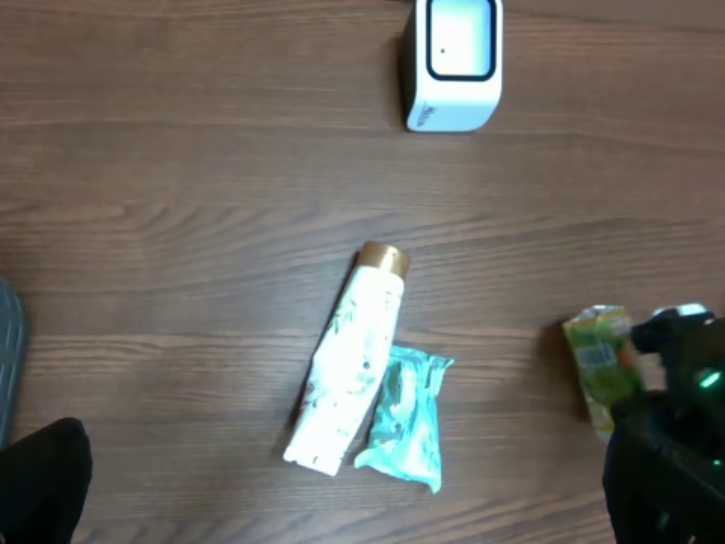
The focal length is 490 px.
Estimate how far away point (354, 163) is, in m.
0.511
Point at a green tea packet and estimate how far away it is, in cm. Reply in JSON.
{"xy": [402, 454], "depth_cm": 42.5}
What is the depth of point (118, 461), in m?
0.422
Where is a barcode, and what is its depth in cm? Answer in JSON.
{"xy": [597, 355], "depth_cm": 43.2}
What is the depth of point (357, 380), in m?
0.427
